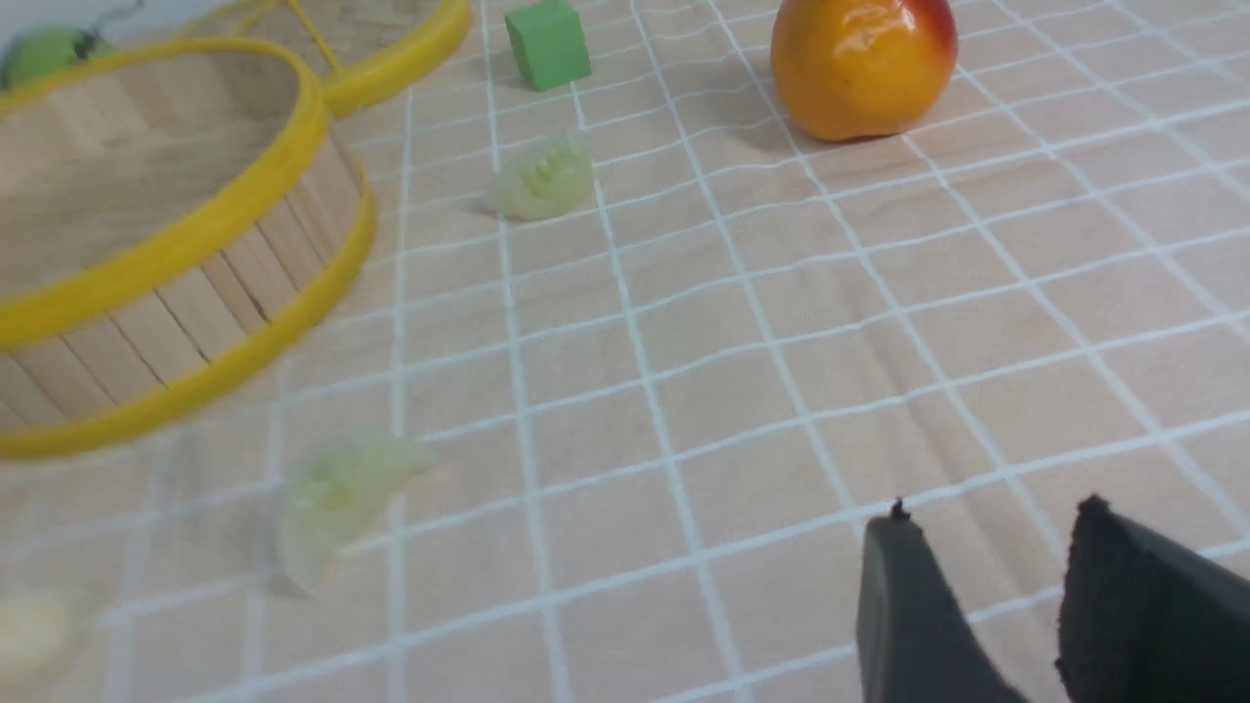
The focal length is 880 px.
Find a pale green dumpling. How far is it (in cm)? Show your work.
Location: (540, 186)
Edge pixels: (497, 212), (590, 154)
Apparent span = √((590 − 497)² + (212 − 154)²) = 110 px
True span ≈ 5.2 cm
Distance = focal length × true span ÷ apparent span = 880 × 5.2 ÷ 110 = 41.6 cm
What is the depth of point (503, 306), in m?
0.37
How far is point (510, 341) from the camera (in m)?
0.36
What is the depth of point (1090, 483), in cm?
25.5
